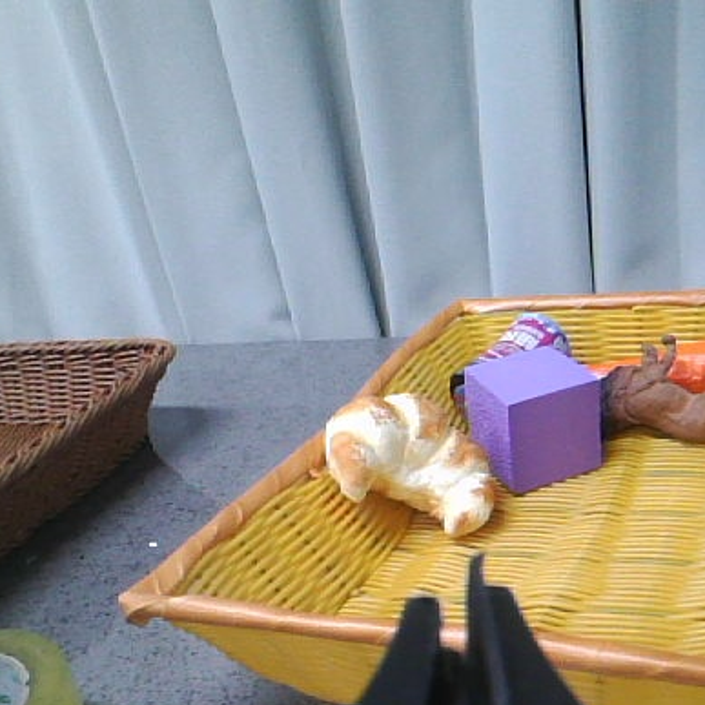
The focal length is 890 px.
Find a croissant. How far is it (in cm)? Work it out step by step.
Pixel: (396, 445)
Endpoints: (326, 426), (494, 486)
Size in the image = √((494 − 326)² + (486 − 426)²) = 178 px
Actual size ≈ 9.5 cm
Depth = focal length × actual size / size in the image = 890 × 9.5 / 178 = 47.5 cm
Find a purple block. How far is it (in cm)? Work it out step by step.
Pixel: (532, 401)
Endpoints: (521, 352), (552, 481)
Size in the image = √((552 − 521)² + (481 − 352)²) = 133 px
Actual size ≈ 8.0 cm
Depth = focal length × actual size / size in the image = 890 × 8.0 / 133 = 53.5 cm
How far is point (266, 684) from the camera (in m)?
0.406
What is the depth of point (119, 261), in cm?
86.9
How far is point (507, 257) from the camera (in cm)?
75.0
